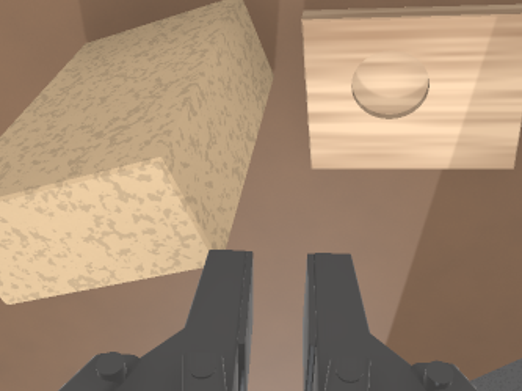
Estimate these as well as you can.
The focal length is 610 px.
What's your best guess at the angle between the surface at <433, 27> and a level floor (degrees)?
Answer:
0 degrees.
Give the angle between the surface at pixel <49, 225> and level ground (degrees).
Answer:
0 degrees.
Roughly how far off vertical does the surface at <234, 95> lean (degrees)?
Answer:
0 degrees.
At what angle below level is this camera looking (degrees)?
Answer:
50 degrees.
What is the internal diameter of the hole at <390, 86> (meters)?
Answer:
0.03 m.
